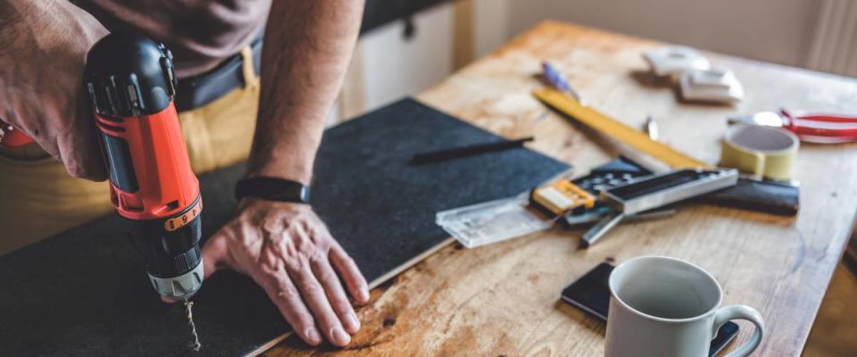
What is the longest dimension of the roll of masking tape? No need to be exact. Approximately 8 centimeters.
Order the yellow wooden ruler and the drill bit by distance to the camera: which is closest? The drill bit is nearer.
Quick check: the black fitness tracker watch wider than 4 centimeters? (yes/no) No
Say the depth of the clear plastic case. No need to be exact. The camera is 112 centimeters from the clear plastic case.
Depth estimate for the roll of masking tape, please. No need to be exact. About 120 centimeters from the camera.
